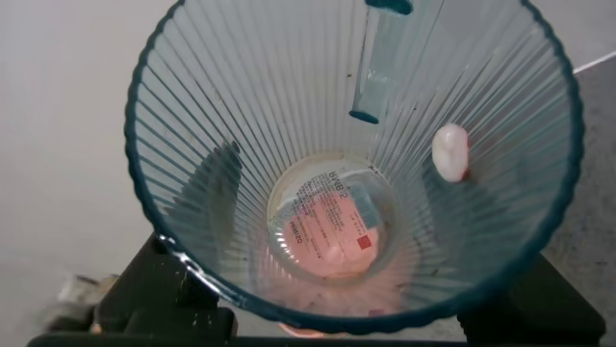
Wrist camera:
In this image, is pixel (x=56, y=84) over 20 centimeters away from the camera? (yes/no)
yes
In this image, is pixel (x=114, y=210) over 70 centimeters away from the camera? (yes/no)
no
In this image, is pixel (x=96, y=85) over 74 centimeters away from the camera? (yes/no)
no
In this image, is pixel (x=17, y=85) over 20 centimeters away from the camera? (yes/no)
yes
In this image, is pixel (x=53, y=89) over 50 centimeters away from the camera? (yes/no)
no
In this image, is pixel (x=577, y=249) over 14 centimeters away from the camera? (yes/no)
yes
